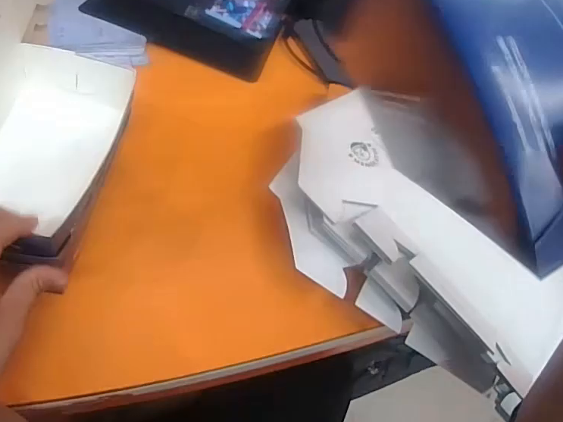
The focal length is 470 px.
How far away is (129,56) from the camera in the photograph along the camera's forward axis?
20.96 inches

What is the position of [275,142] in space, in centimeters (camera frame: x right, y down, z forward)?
(-0.6, -7.8, 53.3)

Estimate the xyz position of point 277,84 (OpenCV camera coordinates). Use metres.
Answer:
(-0.002, -0.163, 0.591)

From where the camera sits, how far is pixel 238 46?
0.604 m

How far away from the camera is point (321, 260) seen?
408 mm

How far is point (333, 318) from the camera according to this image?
429 millimetres

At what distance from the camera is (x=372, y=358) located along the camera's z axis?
112.9 cm

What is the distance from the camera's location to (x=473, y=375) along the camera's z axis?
398 mm

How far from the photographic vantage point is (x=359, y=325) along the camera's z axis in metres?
0.433

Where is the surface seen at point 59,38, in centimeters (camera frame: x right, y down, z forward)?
(-25.8, -21.2, 49.0)

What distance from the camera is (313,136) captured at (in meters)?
0.465

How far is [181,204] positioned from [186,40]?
270 millimetres

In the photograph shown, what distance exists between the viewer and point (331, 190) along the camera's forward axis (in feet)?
1.430

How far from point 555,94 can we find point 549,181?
25 millimetres
